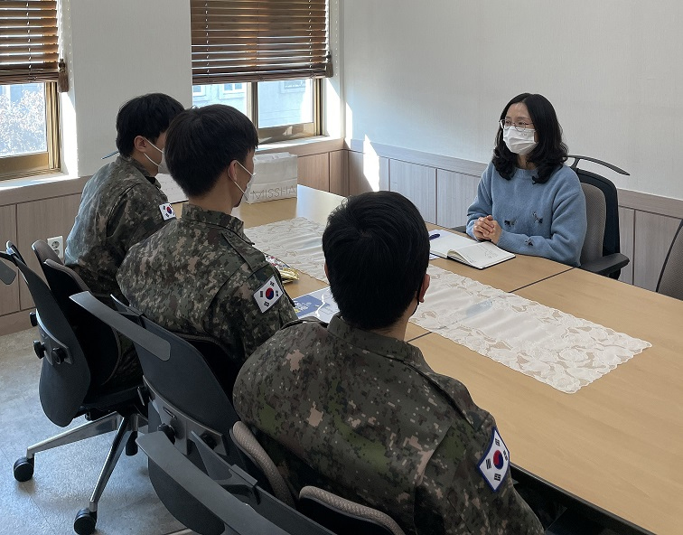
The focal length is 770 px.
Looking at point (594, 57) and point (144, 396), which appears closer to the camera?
point (144, 396)

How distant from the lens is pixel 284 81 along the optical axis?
16.8 ft

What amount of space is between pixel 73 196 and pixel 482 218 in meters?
2.22

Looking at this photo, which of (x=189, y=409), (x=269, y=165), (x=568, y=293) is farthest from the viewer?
(x=269, y=165)

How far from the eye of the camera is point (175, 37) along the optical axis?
421cm

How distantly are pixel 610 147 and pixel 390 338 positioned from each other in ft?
9.62

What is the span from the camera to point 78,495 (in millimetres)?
2600

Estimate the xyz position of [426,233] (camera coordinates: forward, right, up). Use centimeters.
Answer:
(123, 14, 5)

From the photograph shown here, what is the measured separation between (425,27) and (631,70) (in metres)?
1.44

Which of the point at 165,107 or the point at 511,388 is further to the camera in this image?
the point at 165,107

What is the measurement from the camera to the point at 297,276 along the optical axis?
2.67 metres

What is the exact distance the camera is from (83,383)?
2188 millimetres

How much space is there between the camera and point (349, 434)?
1145 millimetres

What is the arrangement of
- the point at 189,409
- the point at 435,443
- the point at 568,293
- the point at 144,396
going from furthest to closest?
the point at 568,293, the point at 144,396, the point at 189,409, the point at 435,443

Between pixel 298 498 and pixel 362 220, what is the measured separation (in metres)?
0.46

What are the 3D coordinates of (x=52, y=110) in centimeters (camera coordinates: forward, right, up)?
(405, -152, 83)

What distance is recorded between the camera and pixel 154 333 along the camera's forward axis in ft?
5.17

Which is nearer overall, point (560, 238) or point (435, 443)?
point (435, 443)

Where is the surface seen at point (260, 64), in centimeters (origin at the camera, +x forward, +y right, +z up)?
(488, -51, 129)

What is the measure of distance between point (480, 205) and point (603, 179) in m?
0.51

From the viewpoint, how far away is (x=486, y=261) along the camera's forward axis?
278 centimetres

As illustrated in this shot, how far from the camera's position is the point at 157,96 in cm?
258

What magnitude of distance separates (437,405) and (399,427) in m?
0.07
